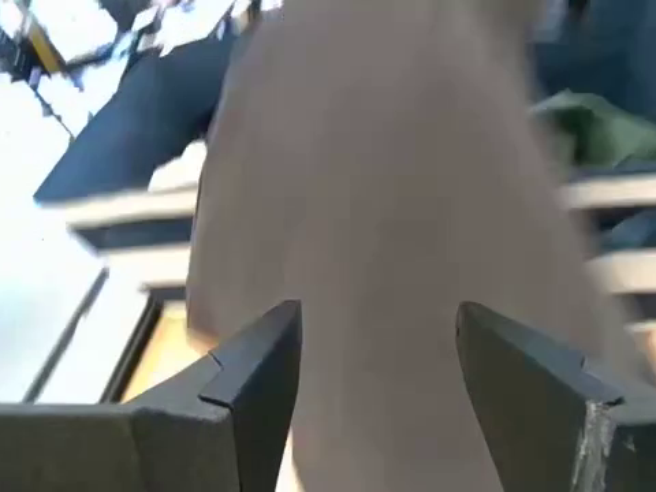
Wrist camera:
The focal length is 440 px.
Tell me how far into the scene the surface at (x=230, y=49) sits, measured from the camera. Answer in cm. roughly 71.9 cm
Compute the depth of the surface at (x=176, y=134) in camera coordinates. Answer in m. roughly 0.791 m
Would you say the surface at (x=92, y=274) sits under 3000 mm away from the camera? yes
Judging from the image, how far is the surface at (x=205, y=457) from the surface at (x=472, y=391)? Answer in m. roughly 0.065 m
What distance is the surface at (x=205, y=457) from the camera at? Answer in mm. roughly 50 mm
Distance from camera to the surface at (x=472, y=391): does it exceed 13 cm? no
